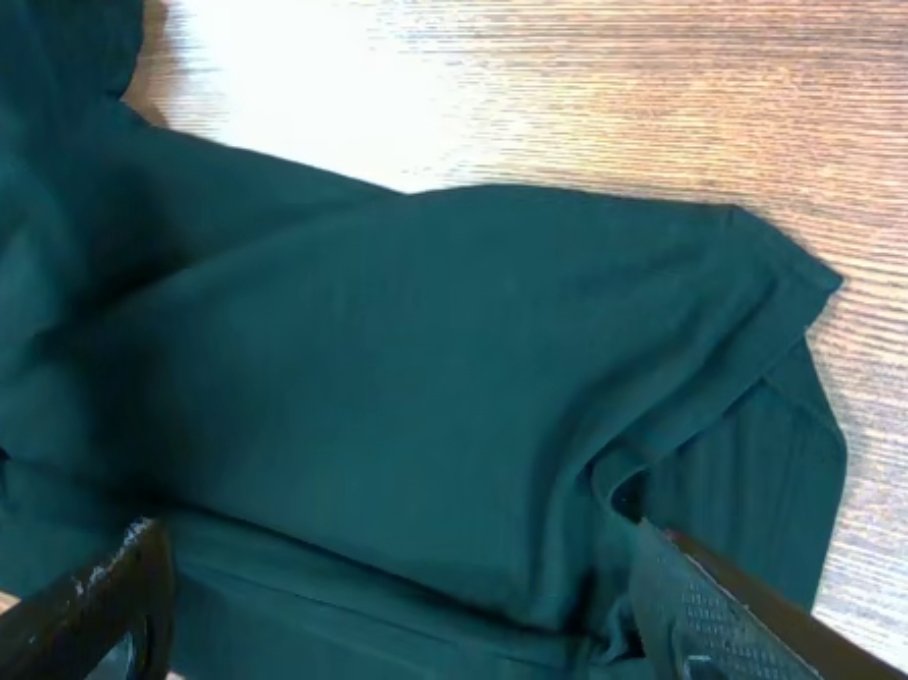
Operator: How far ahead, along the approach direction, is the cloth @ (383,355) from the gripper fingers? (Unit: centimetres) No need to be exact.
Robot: 19 centimetres
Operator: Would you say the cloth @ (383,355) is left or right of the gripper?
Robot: Left
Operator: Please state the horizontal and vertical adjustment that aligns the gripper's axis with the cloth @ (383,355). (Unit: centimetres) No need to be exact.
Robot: 2 centimetres to the left and 7 centimetres down
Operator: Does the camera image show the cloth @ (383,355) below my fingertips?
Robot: No
